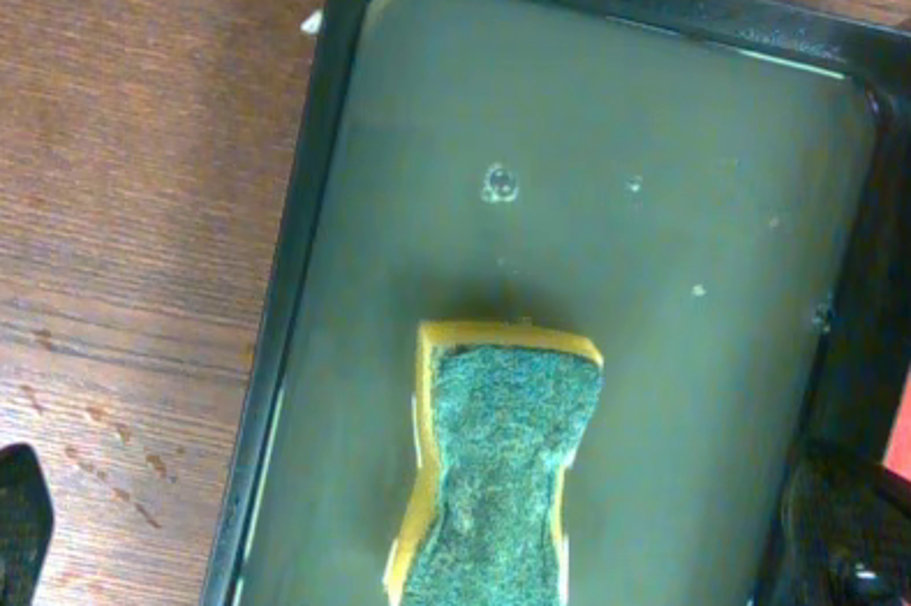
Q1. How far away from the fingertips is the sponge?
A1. 13.2 centimeters.

